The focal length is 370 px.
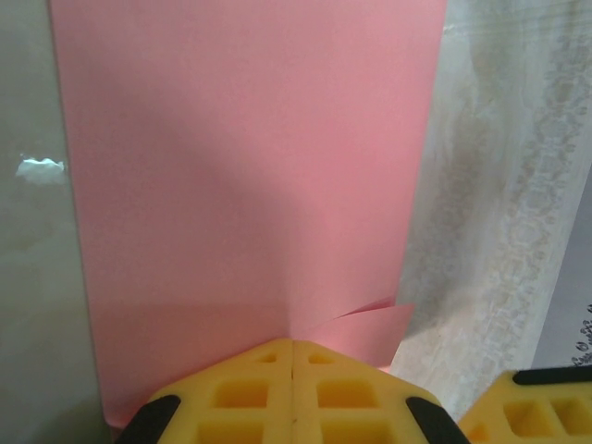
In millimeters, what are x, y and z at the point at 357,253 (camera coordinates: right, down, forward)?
(20, 9, 108)

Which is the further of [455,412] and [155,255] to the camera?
[455,412]

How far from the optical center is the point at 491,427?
83 mm

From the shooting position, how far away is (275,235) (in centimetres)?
8.2

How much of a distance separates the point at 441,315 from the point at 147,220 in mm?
160

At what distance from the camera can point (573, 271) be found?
1.832ft

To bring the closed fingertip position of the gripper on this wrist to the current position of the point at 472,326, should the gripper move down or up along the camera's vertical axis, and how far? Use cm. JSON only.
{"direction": "down", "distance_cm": 3.0}

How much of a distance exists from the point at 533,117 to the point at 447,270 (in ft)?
0.407

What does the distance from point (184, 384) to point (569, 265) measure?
0.671m

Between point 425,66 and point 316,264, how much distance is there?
71 mm

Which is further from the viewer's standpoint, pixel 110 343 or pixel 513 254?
pixel 513 254

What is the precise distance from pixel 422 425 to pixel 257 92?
2.52 inches

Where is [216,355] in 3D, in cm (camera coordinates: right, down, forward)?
(-1.6, 2.8, 7.7)

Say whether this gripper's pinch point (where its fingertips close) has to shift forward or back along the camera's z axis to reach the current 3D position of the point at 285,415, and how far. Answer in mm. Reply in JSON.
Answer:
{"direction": "back", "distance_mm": 35}

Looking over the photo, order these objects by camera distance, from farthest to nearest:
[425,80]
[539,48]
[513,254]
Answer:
[513,254] → [539,48] → [425,80]

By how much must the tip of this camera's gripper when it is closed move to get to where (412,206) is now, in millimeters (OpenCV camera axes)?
(42, -41, 34)

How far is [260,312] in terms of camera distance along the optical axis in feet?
0.275

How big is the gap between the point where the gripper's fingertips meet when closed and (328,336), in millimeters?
17

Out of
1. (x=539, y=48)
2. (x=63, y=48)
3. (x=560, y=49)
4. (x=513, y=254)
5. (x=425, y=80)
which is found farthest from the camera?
(x=513, y=254)

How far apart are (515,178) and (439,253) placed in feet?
0.342

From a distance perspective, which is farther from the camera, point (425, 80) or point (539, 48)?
point (539, 48)

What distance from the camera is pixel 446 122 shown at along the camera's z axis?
13.4 cm

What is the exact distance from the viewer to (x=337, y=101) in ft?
0.283

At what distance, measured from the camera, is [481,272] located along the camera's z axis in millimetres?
212

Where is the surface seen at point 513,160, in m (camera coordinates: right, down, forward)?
(0.130, -0.038, 0.210)

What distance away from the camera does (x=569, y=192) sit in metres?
0.397

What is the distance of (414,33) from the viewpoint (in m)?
0.104
